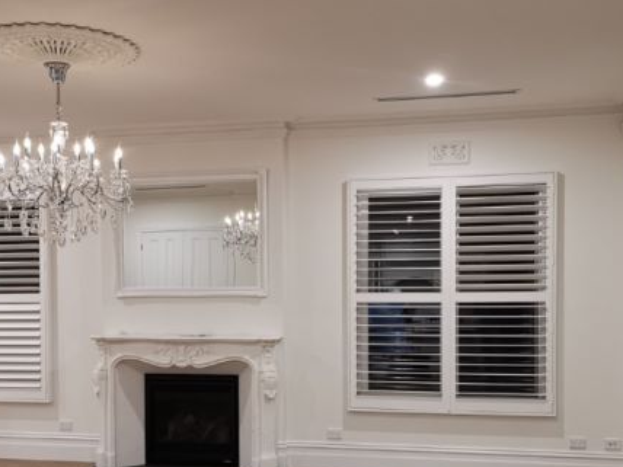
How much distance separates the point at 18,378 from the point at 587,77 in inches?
204

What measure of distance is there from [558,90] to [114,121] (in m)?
3.39

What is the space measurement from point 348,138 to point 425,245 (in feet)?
3.45

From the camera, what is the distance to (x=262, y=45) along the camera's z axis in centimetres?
408

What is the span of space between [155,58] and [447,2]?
5.68ft

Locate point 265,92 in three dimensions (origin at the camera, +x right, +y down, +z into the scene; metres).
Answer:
(-0.31, -0.95, 5.15)

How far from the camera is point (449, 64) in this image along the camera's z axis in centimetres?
449

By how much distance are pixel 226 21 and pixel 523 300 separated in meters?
3.29

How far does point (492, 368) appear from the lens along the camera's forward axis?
583 centimetres

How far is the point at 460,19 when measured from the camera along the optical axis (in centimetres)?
368

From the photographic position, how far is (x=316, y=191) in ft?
20.3

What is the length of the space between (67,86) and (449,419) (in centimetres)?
369

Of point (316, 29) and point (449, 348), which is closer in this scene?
point (316, 29)

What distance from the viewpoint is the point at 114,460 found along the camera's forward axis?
6.27 metres

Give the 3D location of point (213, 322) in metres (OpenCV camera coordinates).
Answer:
(-0.80, 0.72, 6.26)

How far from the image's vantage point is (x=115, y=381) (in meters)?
6.33

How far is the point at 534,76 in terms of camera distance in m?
4.79

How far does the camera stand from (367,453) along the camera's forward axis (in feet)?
19.8

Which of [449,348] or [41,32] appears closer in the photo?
[41,32]

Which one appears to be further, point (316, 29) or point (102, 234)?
point (102, 234)

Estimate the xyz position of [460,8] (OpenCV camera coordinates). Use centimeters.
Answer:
(69, -105, 352)
